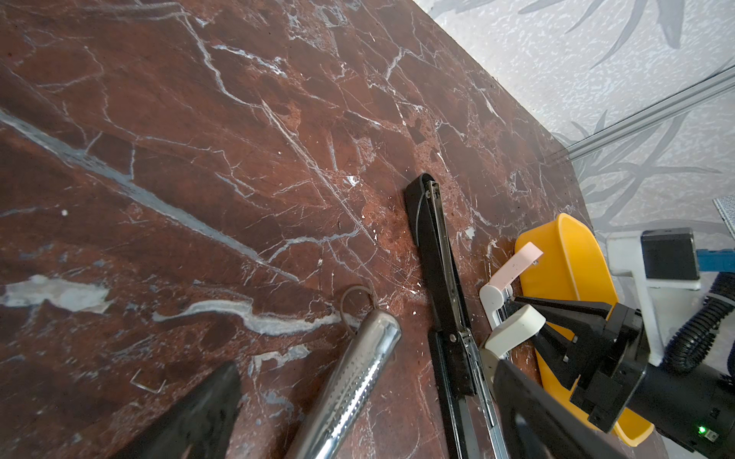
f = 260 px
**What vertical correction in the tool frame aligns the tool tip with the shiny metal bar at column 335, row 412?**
Move 6.0 cm down.

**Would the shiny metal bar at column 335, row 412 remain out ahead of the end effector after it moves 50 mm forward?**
No

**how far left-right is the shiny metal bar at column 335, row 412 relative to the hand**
Estimate: 1.6 cm left.

